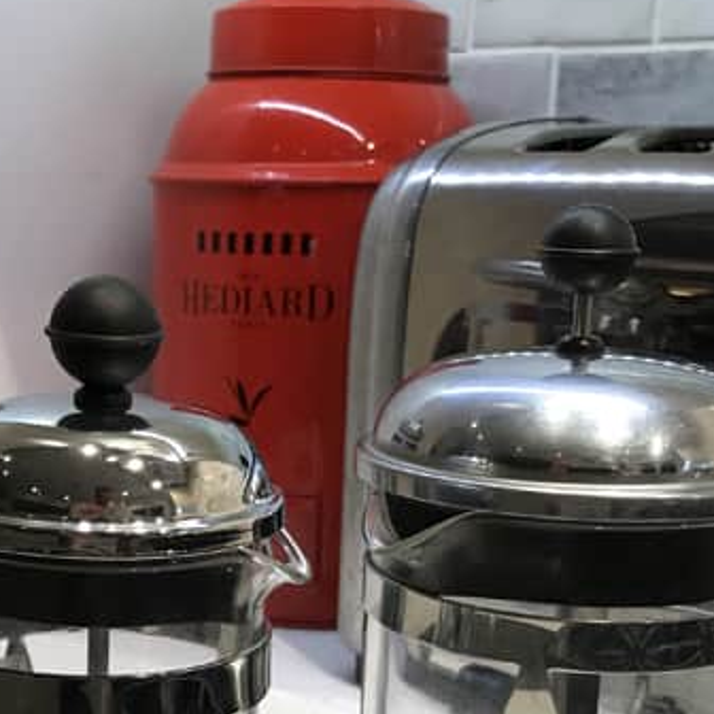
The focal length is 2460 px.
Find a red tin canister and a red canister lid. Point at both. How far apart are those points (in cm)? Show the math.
Red tin canister: pixel (287, 230), depth ≈ 86.2 cm
Red canister lid: pixel (330, 35), depth ≈ 86.9 cm
Difference in the image plane ≈ 7.2 cm
Depth difference = 86.9 - 86.2 = 0.7 cm
Distance = √(difference in the image plane² + depth difference²) = √(7.2² + 0.7²) = 7.2 cm
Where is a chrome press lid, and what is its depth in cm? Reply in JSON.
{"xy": [579, 419], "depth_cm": 54.5}
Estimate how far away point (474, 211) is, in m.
0.75
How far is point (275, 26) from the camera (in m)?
0.87
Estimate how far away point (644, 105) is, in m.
0.91
